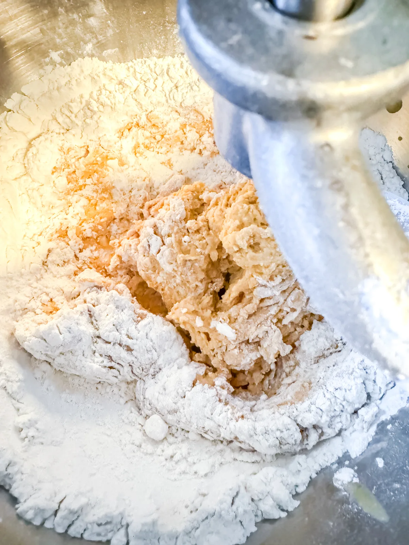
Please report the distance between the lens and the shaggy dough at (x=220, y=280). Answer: Maybe 12.2 in.
